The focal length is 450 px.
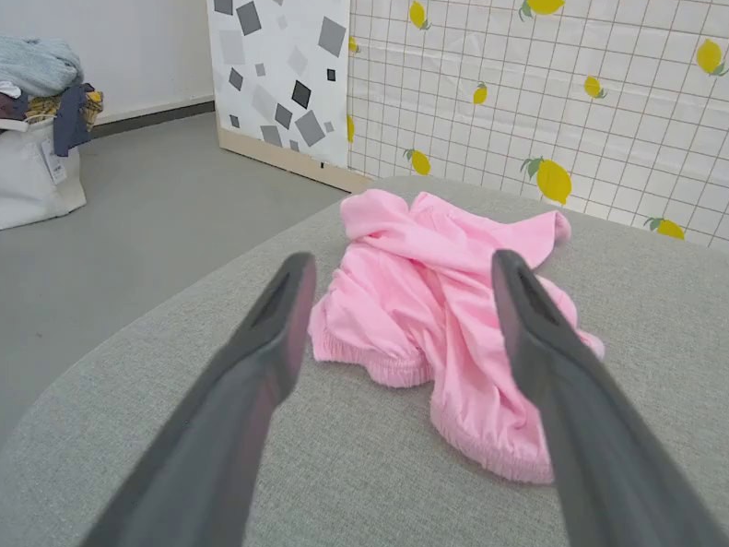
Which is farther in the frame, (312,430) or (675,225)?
(675,225)

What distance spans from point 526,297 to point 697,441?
0.235m

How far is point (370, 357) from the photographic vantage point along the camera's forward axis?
28.9 cm

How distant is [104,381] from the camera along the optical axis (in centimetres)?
31.2

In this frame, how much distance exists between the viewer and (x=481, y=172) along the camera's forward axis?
3.511 feet

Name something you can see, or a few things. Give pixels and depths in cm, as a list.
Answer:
- garment (436, 304): 27.6 cm

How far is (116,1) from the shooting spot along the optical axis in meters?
1.478

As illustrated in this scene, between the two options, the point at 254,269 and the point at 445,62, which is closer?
the point at 254,269

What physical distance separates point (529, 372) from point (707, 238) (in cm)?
100.9

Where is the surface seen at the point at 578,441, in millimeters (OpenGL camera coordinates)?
(33, -26, -69)

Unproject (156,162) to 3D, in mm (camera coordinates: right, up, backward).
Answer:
(-710, 380, -1535)

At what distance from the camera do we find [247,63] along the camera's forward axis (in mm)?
1327

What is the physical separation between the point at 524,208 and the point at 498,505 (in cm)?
35.4

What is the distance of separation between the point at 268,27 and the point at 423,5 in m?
0.490

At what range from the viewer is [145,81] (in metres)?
1.680

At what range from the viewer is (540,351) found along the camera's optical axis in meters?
0.084

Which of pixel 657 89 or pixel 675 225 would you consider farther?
pixel 675 225

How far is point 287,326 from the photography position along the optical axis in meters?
0.089
